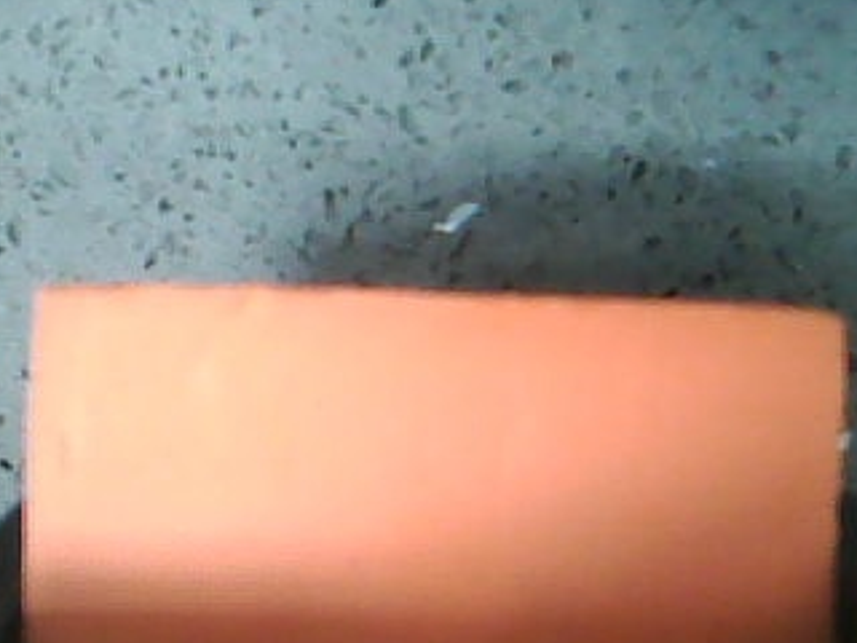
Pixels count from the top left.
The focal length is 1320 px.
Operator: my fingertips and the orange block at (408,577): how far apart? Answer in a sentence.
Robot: The distance from the fingertips to the orange block at (408,577) is 3.3 centimeters.
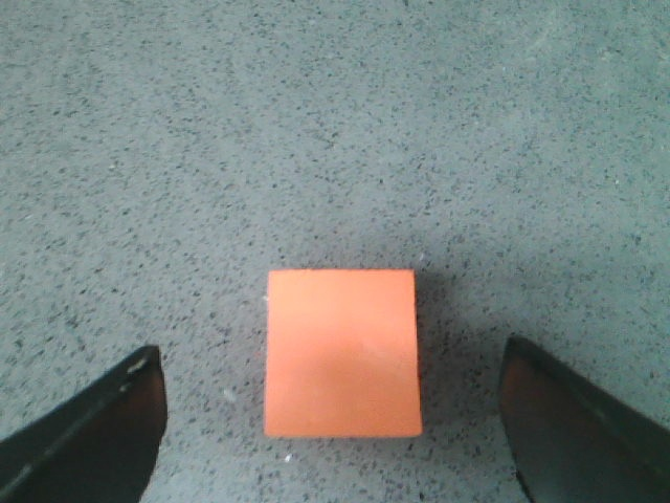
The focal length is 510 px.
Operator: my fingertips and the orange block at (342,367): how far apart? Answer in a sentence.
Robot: The distance from the fingertips to the orange block at (342,367) is 8.3 centimeters.
